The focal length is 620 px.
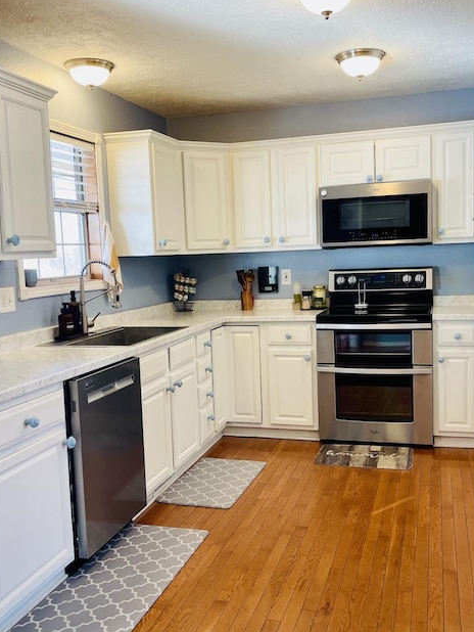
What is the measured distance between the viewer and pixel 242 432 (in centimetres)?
465

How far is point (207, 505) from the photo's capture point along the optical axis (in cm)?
336

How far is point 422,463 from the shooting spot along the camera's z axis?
3909 mm

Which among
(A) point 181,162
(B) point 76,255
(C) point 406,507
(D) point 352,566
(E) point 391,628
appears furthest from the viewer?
(A) point 181,162

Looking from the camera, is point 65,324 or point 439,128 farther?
point 439,128

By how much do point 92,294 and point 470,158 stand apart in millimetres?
2669

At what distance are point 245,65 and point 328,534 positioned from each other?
268 cm

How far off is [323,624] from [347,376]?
216 cm

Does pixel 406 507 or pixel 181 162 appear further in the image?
pixel 181 162

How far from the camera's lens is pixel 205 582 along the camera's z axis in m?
2.58

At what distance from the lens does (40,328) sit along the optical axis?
3357mm

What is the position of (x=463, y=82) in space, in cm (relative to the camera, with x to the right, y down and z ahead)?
(157, -162, 436)

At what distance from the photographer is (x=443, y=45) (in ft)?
11.6

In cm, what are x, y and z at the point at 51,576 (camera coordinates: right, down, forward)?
(-74, 104, 248)

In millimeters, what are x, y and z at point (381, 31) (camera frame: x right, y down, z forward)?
(754, -1484, 3280)

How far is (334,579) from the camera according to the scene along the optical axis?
2.57 m

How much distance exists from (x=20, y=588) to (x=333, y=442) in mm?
2590

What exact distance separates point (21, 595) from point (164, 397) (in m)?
1.39

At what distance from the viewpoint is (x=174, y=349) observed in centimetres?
361

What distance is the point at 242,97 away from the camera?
14.9 ft

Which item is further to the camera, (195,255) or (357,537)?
(195,255)

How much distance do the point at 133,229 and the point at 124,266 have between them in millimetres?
292

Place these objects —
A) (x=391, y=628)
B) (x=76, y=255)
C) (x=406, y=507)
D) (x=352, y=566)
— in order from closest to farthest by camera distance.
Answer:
(x=391, y=628)
(x=352, y=566)
(x=406, y=507)
(x=76, y=255)
